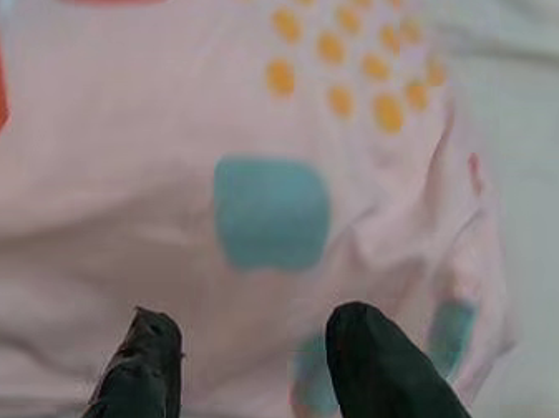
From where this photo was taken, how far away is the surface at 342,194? 28.0 cm
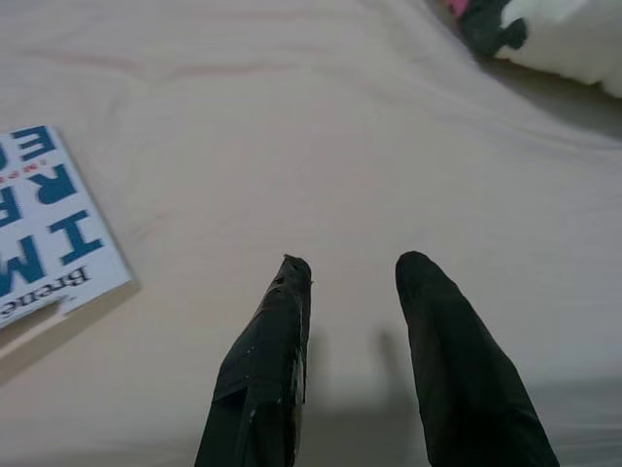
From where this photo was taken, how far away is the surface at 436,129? 26.3 cm
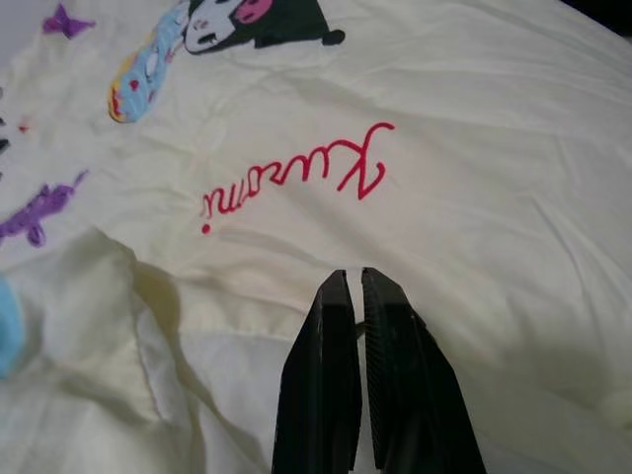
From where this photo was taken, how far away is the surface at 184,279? 23.2 cm
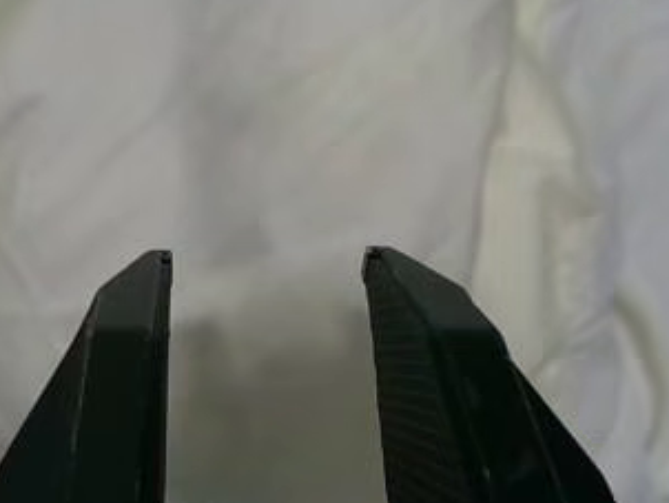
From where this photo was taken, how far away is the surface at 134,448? 7.8 cm
